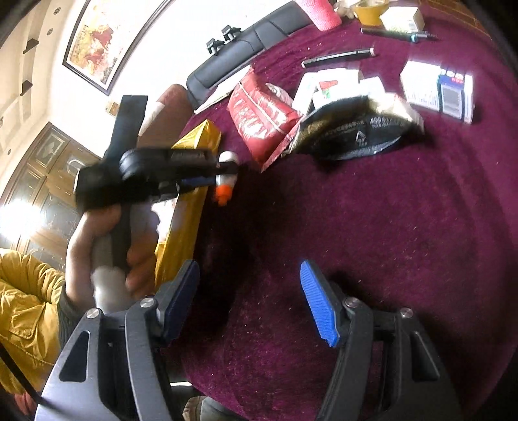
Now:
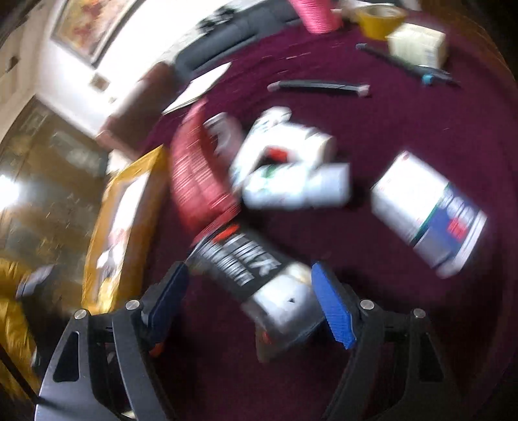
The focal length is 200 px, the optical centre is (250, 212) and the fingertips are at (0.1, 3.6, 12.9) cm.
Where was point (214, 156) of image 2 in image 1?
[275, 98]
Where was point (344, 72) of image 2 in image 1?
[354, 45]
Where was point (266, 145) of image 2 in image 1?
[319, 81]
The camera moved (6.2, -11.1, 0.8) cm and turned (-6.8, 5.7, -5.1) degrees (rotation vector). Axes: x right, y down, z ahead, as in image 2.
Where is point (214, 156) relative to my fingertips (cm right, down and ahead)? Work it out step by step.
Match in image 1: (275, 98)
Lens distortion: too large to triangulate
Depth by eye ≈ 20.2 cm
Right of the camera ≈ -3.9 cm
Down from the camera ≈ -5.9 cm
Offset = (right, down, depth) - fingertips = (-3.9, -5.9, 20.2) - (0.1, 3.6, 12.9) = (-4.0, -9.5, 7.3) cm
Between the fingers? no
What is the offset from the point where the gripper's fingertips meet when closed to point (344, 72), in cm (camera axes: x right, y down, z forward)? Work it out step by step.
Match in image 1: (354, 45)
Lens distortion: too large to triangulate
Depth by eye ≈ 19.9 cm
Right of the camera ≈ 12.8 cm
Down from the camera ≈ -19.2 cm
Offset = (right, down, depth) - fingertips = (12.8, -19.2, 19.9) - (0.1, 3.6, 12.9) = (12.7, -22.8, 7.0) cm
Between the fingers? no
